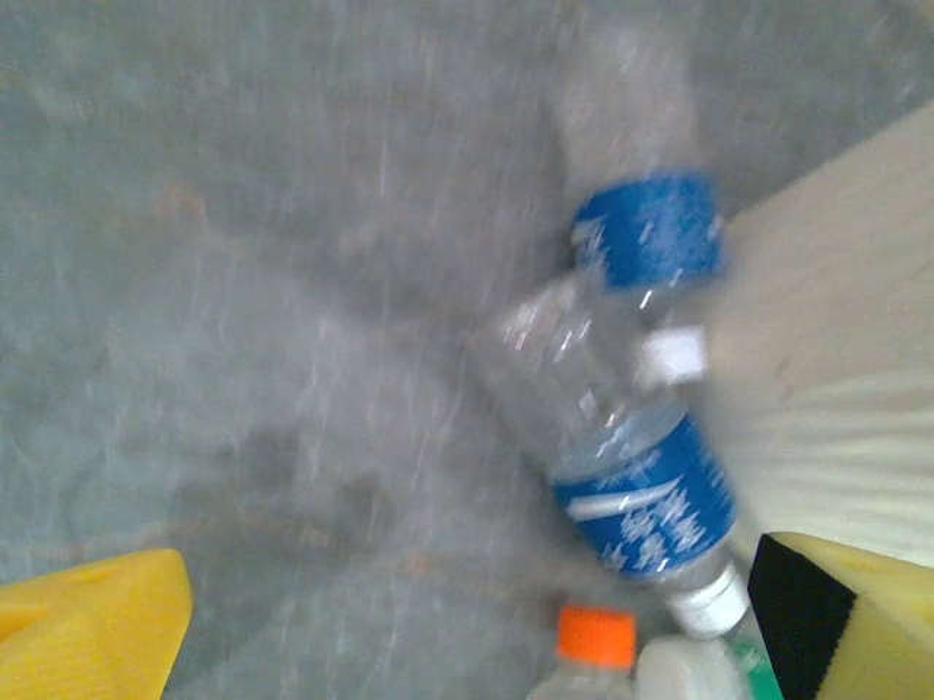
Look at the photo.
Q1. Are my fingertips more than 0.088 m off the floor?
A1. yes

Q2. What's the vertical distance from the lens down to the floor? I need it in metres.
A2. 0.248 m

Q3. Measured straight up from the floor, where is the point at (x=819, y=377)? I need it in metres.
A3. 0.098 m

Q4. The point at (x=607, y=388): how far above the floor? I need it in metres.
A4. 0.050 m

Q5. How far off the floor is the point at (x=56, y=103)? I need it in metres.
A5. 0.000 m

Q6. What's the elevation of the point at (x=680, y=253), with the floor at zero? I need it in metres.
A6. 0.061 m

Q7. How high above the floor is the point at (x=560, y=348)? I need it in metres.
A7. 0.052 m

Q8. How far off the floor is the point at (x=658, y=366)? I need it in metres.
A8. 0.045 m

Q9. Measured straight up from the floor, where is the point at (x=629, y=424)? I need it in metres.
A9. 0.055 m

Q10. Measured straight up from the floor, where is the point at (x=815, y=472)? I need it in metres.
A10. 0.089 m

